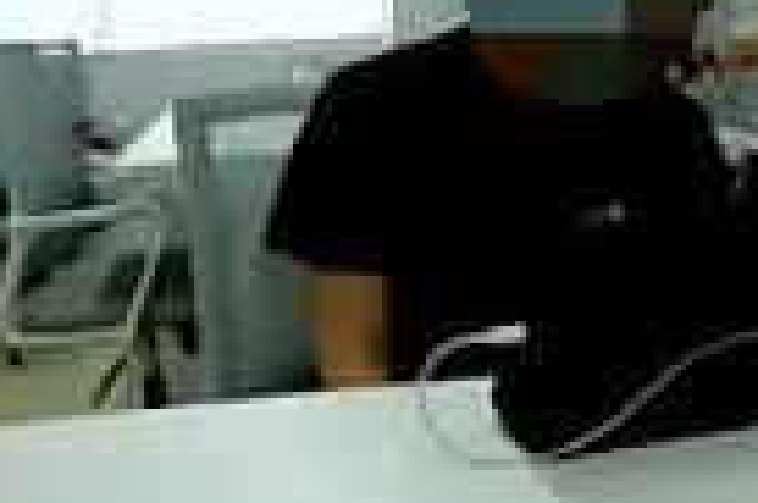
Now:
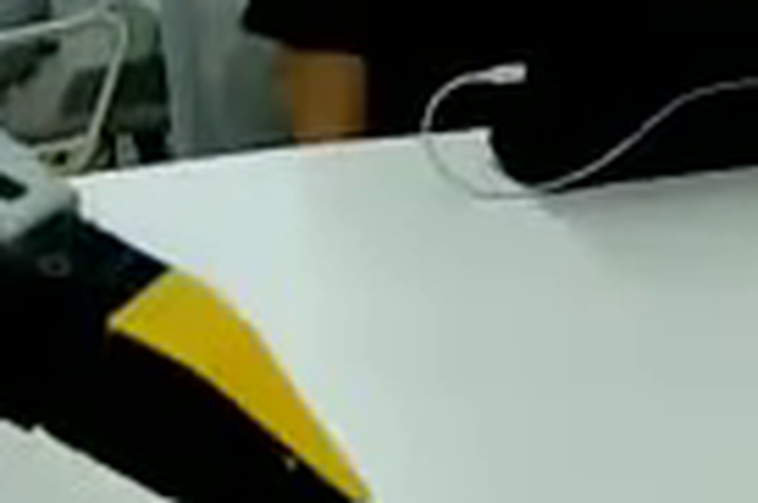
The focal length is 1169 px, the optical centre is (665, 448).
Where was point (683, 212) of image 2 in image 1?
[688, 485]
